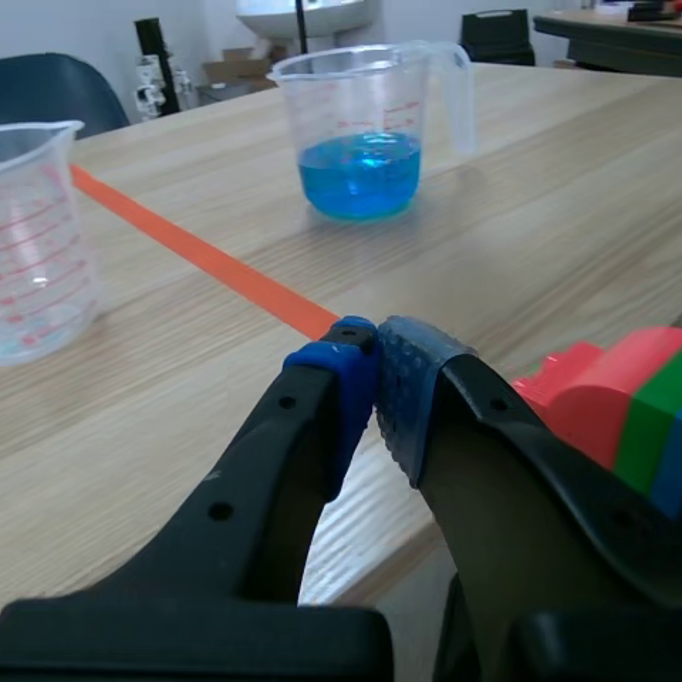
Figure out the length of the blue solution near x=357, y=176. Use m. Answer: 0.072
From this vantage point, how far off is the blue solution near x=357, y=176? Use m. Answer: 0.327
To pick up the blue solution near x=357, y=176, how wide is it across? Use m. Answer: 0.048
